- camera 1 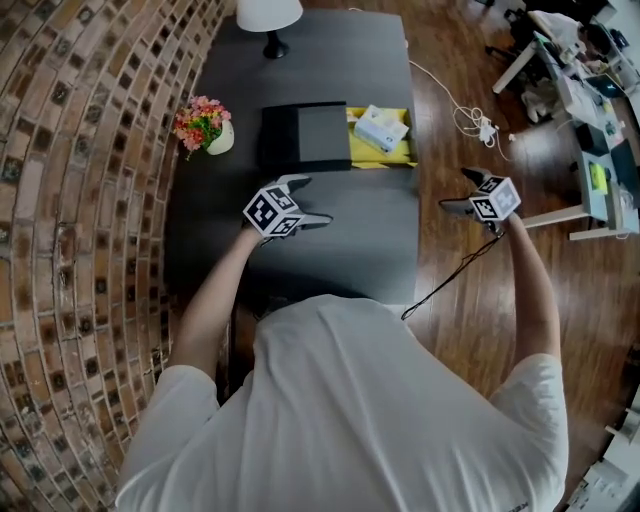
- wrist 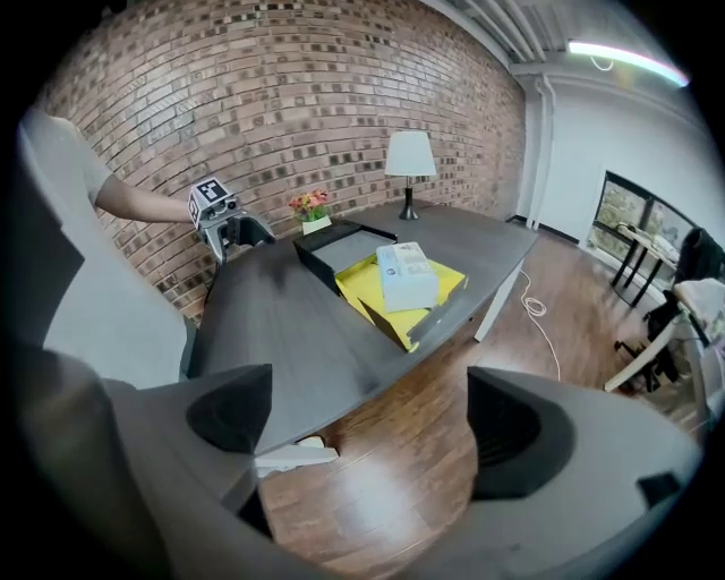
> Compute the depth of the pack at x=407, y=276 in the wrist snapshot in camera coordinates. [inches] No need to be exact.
11 in
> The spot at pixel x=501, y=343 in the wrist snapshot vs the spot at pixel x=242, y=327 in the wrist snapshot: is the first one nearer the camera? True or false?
False
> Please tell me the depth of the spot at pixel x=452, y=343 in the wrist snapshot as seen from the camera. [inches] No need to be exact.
41 in
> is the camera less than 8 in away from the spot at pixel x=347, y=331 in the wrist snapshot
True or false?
False
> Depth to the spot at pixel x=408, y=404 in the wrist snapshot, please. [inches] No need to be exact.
32 in
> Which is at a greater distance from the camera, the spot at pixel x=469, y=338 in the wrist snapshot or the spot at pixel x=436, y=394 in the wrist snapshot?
The spot at pixel x=469, y=338 in the wrist snapshot
